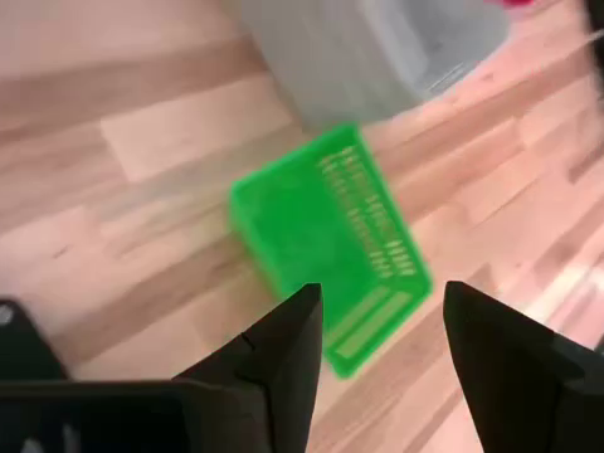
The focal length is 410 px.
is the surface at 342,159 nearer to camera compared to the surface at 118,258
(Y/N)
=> N
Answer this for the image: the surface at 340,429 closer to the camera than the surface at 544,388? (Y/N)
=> N
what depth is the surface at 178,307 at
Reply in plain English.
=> The surface at 178,307 sits about 286 mm away.
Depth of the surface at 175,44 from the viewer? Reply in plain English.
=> I'd estimate 298 mm.
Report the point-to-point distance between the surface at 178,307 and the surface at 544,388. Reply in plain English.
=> About 260 mm, straight-line.
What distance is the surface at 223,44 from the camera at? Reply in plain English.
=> Roughly 314 mm.
